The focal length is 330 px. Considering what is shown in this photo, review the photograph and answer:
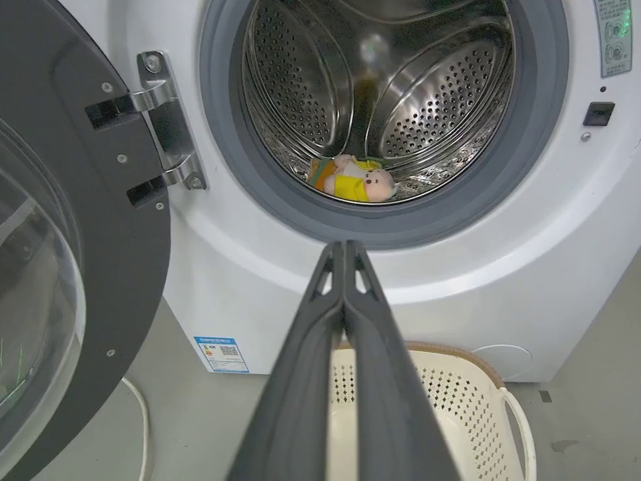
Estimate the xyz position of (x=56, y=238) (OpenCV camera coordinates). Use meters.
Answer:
(-0.203, -0.001, 0.269)

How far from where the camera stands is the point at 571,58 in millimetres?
272

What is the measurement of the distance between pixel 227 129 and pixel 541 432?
0.66m

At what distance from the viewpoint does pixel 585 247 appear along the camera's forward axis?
1.160ft

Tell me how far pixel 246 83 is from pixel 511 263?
1.250ft

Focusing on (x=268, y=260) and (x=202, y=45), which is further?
(x=268, y=260)

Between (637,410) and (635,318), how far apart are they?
22.3 centimetres

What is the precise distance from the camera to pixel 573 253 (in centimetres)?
36.0

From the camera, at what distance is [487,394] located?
44.4 cm

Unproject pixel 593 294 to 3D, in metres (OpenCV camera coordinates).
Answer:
(0.362, 0.072, 0.394)

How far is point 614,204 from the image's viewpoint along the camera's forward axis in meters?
0.32

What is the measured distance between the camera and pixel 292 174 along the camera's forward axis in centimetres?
48.1

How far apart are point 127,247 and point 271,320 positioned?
0.788ft

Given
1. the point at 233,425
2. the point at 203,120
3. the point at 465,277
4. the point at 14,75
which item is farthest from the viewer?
the point at 233,425

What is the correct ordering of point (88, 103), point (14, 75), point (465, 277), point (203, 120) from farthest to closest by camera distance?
1. point (465, 277)
2. point (203, 120)
3. point (88, 103)
4. point (14, 75)

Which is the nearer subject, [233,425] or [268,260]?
[268,260]

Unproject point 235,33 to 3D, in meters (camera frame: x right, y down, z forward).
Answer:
(-0.077, -0.189, 0.313)

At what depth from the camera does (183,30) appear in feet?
1.05

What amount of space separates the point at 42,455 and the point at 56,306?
6.24 inches

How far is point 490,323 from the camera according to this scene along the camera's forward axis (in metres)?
0.45

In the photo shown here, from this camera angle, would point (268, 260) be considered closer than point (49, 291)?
No

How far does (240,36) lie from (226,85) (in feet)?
0.15

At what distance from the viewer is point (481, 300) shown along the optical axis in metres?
0.42
